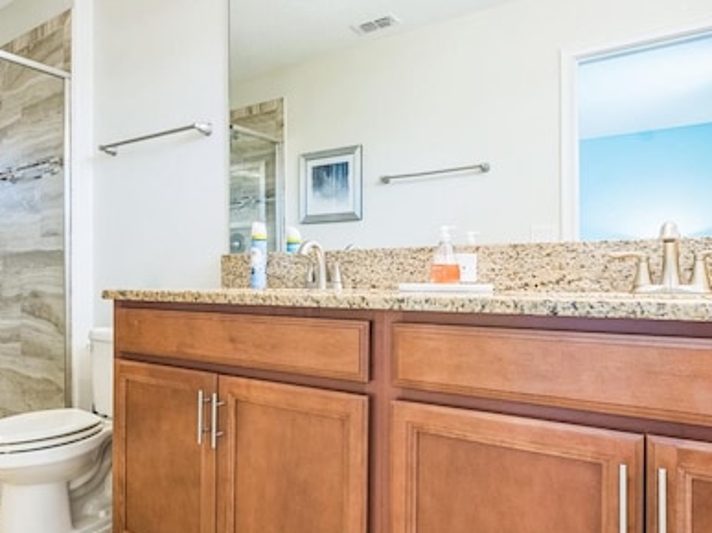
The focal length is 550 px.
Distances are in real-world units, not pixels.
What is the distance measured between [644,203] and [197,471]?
4.14 ft

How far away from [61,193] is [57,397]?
3.13ft

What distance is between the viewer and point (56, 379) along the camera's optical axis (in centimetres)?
241

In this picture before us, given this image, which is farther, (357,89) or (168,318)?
(357,89)

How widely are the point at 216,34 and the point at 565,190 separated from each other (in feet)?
4.54

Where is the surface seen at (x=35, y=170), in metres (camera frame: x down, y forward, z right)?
(-0.47, 2.49, -1.55)

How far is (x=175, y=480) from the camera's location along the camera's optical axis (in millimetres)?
1376

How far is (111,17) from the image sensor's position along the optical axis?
2372mm

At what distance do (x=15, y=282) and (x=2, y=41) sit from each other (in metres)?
1.32

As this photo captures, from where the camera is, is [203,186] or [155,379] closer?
[155,379]

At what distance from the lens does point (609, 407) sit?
2.99ft

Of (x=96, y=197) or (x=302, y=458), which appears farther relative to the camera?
(x=96, y=197)

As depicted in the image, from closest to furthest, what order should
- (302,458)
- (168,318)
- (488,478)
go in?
1. (488,478)
2. (302,458)
3. (168,318)

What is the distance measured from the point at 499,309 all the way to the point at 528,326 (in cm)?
5

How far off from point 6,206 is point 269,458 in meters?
2.19

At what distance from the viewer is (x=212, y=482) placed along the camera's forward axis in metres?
1.30

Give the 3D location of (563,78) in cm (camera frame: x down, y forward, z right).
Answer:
(-49, 153, 53)

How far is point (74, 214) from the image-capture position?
2400mm

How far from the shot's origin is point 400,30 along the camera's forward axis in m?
1.74

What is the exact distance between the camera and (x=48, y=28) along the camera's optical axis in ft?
8.23

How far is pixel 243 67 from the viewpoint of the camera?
78.7 inches

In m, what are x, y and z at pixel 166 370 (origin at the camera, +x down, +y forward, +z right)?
(0.28, 1.40, -0.51)

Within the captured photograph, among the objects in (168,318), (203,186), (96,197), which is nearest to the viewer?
(168,318)
